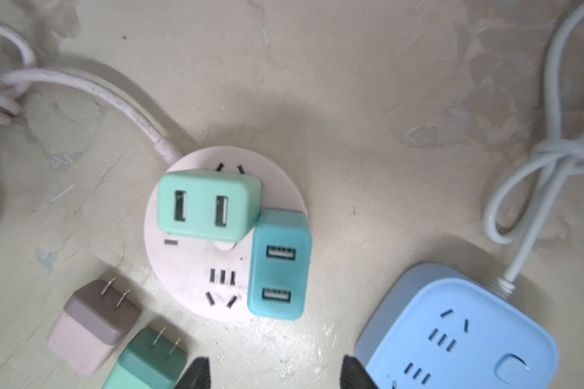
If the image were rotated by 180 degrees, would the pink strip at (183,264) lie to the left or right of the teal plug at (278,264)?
Right.
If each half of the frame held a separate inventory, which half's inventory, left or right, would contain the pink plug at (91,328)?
Left.
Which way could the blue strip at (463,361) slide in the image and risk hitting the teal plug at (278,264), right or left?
Left.
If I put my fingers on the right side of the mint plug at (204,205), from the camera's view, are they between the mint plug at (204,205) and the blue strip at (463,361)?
Yes.
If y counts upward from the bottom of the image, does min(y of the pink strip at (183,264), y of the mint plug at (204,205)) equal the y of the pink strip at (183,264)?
Yes.
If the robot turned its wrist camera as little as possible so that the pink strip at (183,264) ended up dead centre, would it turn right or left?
Left.
